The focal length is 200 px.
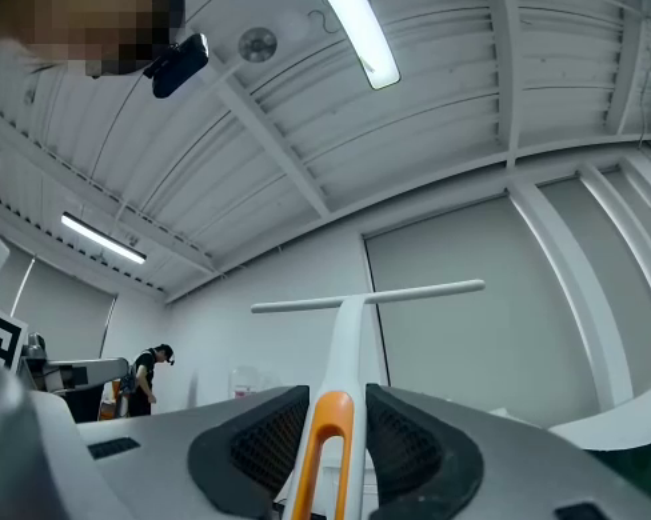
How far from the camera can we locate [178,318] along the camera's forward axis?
3.108 m

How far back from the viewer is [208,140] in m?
1.463

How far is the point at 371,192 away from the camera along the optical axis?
1861 millimetres

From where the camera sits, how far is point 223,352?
207.7 cm

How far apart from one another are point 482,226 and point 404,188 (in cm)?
78.4

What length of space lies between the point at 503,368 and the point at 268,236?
2526mm

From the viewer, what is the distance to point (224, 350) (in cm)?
208.9

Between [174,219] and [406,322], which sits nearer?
[406,322]

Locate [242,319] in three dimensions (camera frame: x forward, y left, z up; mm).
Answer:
(2171, 968, -666)

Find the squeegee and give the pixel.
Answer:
(326,458)

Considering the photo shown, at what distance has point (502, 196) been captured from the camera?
1.545 m

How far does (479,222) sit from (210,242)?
9.923ft

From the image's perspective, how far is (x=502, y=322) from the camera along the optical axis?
3.592 feet

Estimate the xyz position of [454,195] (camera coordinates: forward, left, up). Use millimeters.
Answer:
(1652, -1180, 630)

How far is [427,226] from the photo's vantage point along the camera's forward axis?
179.7cm

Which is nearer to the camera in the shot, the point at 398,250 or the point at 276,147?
the point at 276,147

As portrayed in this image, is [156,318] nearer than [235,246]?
No

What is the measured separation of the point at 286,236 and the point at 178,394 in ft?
9.040
